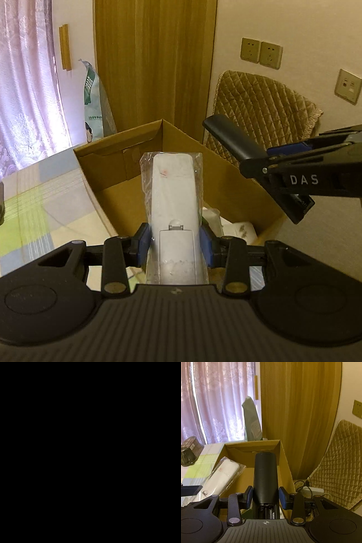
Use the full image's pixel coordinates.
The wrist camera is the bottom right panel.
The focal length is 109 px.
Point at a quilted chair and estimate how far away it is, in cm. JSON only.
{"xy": [350, 464], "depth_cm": 44.2}
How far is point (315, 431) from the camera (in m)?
0.658
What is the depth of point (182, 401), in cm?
97.9
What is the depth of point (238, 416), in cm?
130.9
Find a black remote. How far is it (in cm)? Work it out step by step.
Position in the image: (265, 477)
Endpoints: (253, 485), (278, 485)
Size in the image = 278 - 253 = 25 px
Real size ≈ 3.3 cm
Depth = focal length · real size / size in the image = 109 · 3.3 / 25 = 14.4 cm
